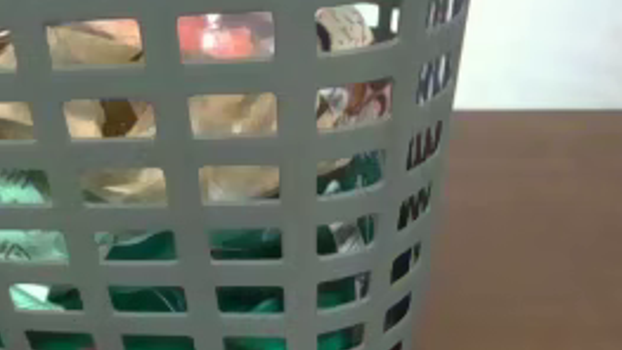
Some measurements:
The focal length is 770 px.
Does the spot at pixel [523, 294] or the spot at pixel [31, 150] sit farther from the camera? the spot at pixel [523, 294]
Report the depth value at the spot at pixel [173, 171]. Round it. roughly 9 inches
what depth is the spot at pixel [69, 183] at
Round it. roughly 9 inches
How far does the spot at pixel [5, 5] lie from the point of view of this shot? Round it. roughly 8 inches
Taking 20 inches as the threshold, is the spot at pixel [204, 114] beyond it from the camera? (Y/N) N
